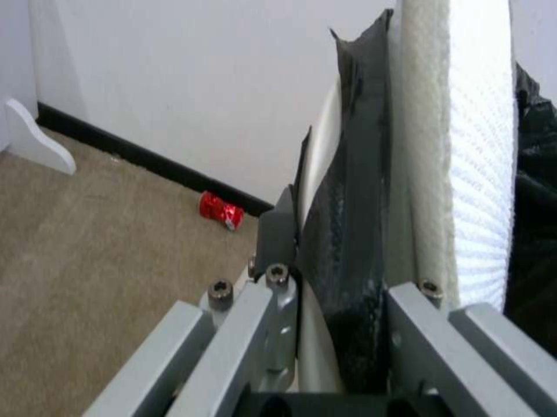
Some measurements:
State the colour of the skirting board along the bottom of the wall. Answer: The skirting board is black.
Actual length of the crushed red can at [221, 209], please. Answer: around 13.2 cm
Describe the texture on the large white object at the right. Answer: It has a ribbed texture of fine raised lines.
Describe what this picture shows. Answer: A gripper with metal fingers is in front of a white ribbed object and torn black material, with a carpeted floor, a pale wall and a small crushed item on the floor behind.
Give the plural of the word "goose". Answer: Geese
